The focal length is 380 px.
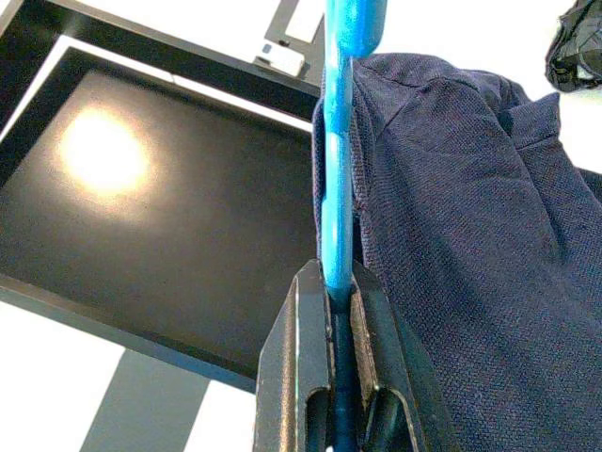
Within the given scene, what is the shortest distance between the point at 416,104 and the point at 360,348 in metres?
0.124

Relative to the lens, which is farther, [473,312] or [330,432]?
[473,312]

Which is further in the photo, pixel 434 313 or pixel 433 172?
pixel 433 172

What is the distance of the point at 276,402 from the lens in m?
0.063

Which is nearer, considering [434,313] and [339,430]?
[339,430]

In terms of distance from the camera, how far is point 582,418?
0.351ft

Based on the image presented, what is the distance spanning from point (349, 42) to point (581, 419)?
119mm

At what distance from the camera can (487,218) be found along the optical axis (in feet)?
0.437

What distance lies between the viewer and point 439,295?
11.3 centimetres

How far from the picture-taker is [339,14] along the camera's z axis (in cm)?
7.2

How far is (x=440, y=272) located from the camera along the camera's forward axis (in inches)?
4.79

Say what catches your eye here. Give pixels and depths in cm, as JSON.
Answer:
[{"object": "blue bar", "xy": [337, 199], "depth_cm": 8.1}]

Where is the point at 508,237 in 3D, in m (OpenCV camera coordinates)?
(0.075, 0.007, 0.135)

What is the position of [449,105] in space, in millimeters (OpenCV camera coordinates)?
(62, -47, 158)

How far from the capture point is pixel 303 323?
75 millimetres

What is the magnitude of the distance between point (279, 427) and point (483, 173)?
0.392 feet

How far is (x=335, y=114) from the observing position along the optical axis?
0.079m

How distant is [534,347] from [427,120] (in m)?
0.094
